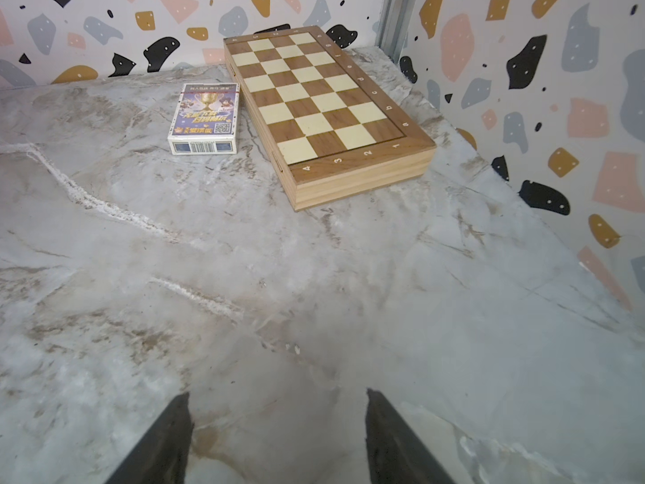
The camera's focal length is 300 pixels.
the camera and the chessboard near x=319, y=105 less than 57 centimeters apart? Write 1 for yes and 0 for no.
1
